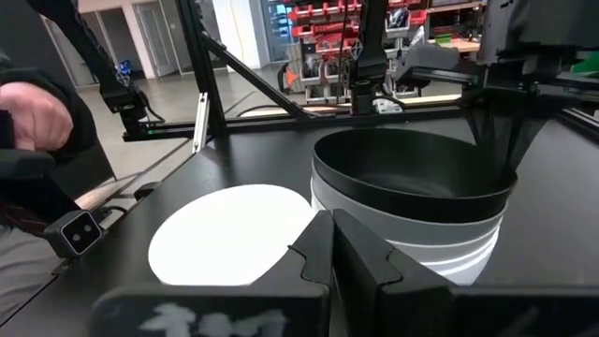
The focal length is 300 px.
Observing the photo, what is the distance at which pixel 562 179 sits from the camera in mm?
393

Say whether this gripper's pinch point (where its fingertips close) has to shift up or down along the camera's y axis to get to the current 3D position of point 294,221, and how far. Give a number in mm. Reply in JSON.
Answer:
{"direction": "down", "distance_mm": 40}

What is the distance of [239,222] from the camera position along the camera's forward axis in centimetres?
35.8

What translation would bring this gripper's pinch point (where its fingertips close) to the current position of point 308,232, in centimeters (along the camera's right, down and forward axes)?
(-0.9, -0.1, -2.6)

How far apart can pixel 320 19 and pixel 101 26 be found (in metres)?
4.03

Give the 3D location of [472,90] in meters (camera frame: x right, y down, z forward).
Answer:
(0.139, -0.065, 0.245)

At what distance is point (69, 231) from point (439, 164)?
17.18 inches

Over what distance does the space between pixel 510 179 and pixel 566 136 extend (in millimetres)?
385

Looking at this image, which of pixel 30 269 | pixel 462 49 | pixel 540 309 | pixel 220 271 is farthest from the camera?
pixel 462 49

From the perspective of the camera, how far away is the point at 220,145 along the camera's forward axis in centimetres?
67.9

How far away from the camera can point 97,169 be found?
2.34m

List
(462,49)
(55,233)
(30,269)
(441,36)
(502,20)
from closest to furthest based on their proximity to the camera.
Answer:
(502,20)
(55,233)
(30,269)
(462,49)
(441,36)

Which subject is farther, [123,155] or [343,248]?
[123,155]

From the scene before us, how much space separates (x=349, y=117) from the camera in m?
0.69

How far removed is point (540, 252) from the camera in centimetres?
29.3

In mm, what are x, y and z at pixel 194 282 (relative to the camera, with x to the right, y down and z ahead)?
(-93, 97, 262)

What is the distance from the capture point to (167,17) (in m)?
4.57

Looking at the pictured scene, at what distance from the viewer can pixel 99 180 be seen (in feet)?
7.71

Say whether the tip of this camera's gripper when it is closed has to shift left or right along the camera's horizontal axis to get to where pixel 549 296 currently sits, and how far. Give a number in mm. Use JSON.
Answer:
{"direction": "right", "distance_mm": 18}

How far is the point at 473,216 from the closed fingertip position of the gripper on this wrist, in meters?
0.13

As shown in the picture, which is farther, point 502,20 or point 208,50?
point 208,50

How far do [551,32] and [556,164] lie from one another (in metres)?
0.32

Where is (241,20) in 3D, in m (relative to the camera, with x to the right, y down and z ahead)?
(-0.944, -2.373, 4.784)

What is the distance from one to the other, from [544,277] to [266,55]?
521.7 centimetres

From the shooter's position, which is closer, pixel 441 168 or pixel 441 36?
pixel 441 168

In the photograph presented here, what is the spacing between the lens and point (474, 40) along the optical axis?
2.11m

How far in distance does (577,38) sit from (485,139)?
0.306ft
